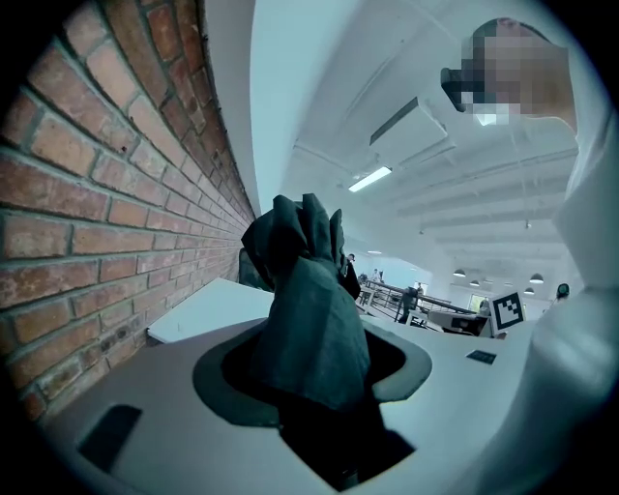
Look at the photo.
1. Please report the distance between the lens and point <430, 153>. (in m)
1.33
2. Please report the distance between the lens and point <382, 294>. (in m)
4.10
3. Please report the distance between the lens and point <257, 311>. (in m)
0.74
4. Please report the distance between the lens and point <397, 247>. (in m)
4.33
